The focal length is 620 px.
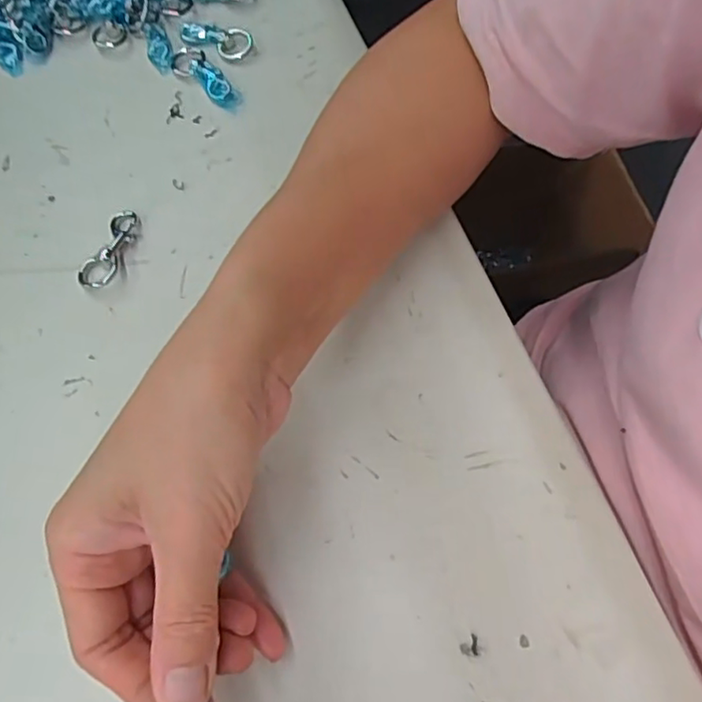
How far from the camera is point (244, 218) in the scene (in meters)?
0.341

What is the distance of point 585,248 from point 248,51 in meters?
0.618

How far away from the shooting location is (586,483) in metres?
0.270

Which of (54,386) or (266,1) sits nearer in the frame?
(54,386)

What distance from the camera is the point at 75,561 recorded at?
0.203 m

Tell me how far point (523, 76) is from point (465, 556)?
21.2 cm

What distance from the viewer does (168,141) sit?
1.208 ft

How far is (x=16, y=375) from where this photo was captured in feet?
1.001

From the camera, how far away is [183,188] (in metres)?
0.352

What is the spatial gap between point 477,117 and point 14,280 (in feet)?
0.835

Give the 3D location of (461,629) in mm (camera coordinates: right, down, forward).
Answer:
(44, 112, 250)

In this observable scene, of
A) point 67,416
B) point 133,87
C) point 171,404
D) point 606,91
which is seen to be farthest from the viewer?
point 133,87

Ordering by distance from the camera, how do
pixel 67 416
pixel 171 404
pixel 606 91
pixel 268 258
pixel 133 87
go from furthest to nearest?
1. pixel 133 87
2. pixel 67 416
3. pixel 606 91
4. pixel 268 258
5. pixel 171 404

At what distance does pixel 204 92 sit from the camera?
1.240ft

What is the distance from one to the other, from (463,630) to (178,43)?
37.5 centimetres

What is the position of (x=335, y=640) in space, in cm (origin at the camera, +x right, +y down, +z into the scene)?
(-0.6, 11.6, 24.9)

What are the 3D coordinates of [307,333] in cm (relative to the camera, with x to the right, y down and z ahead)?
(-1.8, -0.7, 24.9)

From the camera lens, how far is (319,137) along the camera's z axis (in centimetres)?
27.8

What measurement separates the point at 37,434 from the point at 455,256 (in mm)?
224

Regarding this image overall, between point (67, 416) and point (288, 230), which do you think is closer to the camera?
point (288, 230)

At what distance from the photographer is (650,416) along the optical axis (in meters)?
0.284

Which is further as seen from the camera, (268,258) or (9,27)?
(9,27)

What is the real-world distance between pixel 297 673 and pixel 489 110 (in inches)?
10.48
